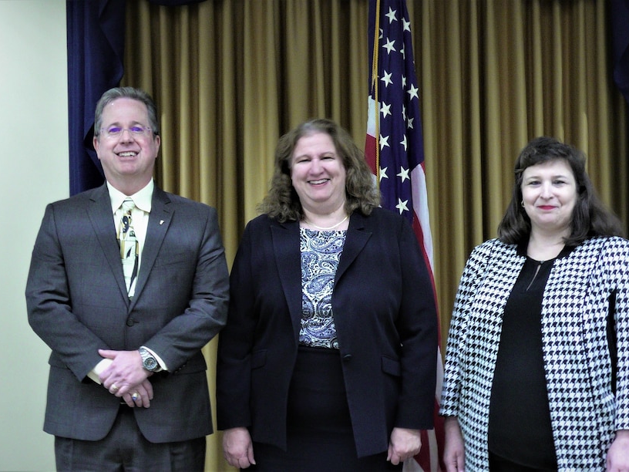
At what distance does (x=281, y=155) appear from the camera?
2.26m

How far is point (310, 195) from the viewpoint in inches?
83.7

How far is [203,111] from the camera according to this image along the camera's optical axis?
10.2ft

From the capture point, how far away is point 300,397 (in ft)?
6.73

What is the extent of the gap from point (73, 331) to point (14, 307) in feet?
4.53

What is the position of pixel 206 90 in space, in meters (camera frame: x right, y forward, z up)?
(-0.49, 3.13, 0.67)

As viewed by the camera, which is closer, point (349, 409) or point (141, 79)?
point (349, 409)

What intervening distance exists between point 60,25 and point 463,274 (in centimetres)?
219

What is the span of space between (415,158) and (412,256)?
837 millimetres

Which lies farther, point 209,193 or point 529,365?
point 209,193

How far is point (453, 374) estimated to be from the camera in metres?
2.15

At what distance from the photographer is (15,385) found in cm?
317

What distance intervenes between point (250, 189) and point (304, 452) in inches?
55.2

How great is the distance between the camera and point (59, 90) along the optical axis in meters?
3.16

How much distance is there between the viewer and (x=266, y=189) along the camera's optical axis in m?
3.11

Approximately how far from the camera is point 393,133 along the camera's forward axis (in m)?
2.83

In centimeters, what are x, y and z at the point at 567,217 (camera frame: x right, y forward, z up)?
(77, 202, 5)

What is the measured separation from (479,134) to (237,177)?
1.16m

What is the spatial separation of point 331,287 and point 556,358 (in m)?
0.68

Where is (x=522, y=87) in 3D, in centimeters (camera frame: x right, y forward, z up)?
(96, 309, 69)

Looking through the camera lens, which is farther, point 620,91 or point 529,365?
point 620,91
